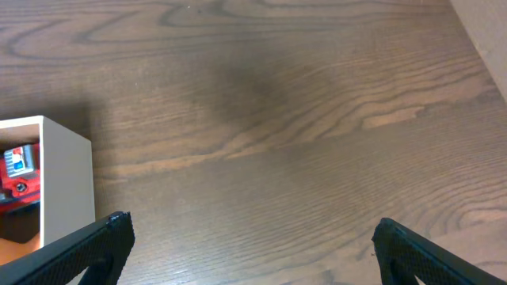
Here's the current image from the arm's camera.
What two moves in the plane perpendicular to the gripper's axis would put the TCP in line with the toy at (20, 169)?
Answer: Left 0.245 m; down 0.067 m.
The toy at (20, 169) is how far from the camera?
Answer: 0.269 m.
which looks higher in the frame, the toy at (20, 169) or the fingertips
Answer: The toy at (20, 169).
